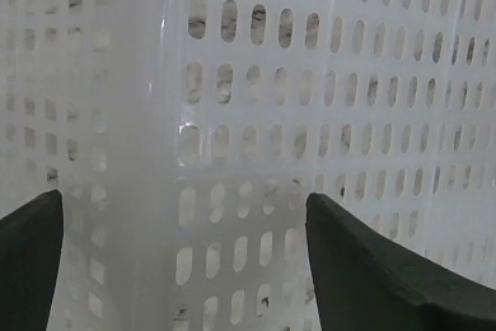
The white basket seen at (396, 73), relative to the gripper: left side or right side?
right
Tell me how much farther the gripper must advance to line up with the white basket. In centimeters, please. Number only.
4.1
